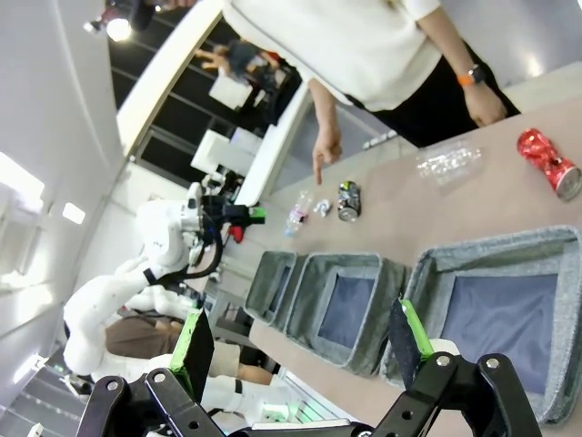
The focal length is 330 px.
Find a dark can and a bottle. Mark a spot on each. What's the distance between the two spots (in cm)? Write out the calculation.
Dark can: pixel (348, 196), depth: about 88.3 cm
Bottle: pixel (297, 216), depth: about 115.5 cm
Difference across the image: about 13.7 cm
Depth difference = 115.5 - 88.3 = 27.2 cm
Total distance = sqrt(difference across the image^2 + depth difference^2) = sqrt(13.7^2 + 27.2^2) = 30.5 cm
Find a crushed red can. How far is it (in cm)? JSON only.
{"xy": [536, 147], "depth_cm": 38.8}
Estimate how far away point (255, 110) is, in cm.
544.1
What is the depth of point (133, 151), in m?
5.86
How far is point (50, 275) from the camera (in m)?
3.70
